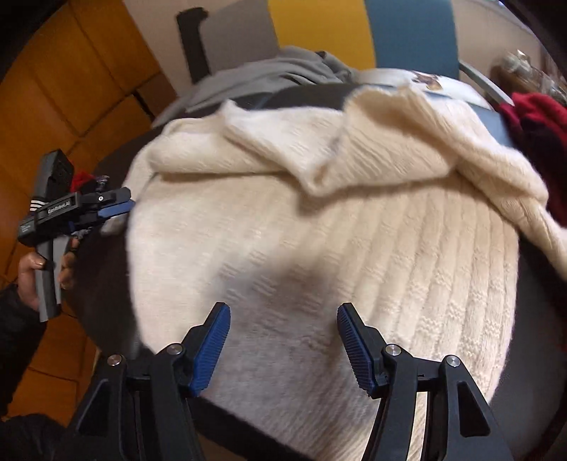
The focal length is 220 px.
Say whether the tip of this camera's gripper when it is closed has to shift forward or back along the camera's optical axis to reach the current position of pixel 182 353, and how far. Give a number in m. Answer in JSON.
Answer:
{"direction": "back", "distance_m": 0.058}

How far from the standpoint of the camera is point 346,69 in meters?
0.59

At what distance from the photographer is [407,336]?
108 millimetres

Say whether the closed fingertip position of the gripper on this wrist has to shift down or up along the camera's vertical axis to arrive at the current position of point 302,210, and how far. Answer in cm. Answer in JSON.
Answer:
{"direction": "up", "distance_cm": 6.6}

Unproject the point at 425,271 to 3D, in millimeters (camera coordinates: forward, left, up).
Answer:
(123, -96, -15)

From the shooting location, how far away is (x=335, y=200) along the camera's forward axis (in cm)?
16.9

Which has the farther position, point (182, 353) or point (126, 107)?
point (126, 107)

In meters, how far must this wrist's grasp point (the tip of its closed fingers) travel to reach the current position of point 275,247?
0.05

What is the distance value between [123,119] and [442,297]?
1436 mm

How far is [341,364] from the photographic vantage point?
0.369 ft

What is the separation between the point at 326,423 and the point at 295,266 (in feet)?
0.35

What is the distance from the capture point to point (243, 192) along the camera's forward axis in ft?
0.66

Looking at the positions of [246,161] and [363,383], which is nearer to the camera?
[363,383]

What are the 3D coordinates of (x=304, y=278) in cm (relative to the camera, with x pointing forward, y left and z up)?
(14.5, -1.5, -2.0)

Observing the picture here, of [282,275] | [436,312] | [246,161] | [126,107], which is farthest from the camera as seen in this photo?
[126,107]

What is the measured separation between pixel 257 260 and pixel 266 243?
0.048ft

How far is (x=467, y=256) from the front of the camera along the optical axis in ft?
0.38

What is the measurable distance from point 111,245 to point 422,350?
38.7cm

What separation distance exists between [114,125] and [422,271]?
4.555 feet

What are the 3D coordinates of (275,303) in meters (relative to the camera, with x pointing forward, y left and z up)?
(0.143, 0.004, -0.037)

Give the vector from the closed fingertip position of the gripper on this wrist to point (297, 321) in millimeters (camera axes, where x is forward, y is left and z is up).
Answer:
(4, -9, -10)

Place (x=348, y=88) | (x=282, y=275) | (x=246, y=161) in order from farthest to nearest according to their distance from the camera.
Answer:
(x=348, y=88) → (x=246, y=161) → (x=282, y=275)

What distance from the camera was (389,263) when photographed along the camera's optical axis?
0.13m

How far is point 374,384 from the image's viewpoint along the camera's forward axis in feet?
0.20

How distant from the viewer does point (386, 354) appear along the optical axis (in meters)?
0.07

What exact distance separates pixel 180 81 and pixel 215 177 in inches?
57.98
